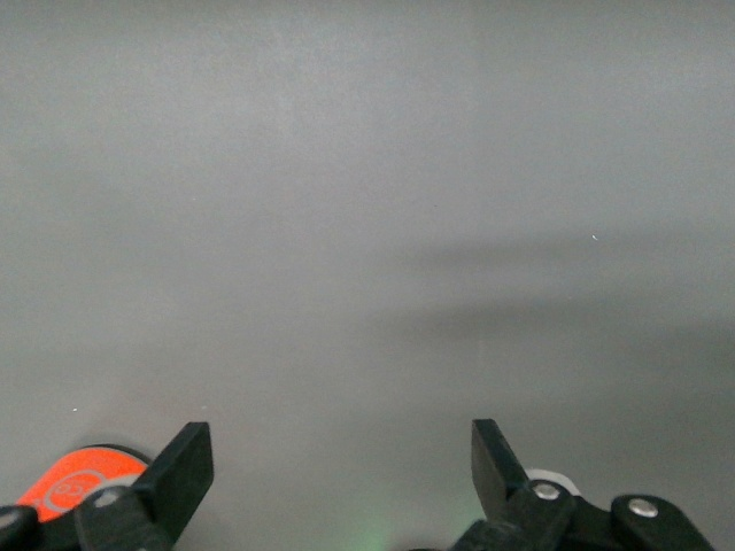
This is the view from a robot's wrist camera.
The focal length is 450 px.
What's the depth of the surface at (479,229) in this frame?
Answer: ~526 mm.
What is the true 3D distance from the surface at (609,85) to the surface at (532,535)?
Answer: ~518 mm.
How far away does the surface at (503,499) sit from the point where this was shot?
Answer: ~117 mm.
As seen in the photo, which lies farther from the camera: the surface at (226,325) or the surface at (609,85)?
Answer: The surface at (226,325).
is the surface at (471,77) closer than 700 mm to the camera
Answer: Yes.
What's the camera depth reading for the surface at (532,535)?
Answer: ~91 mm.
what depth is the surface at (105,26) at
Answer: ~480 mm.
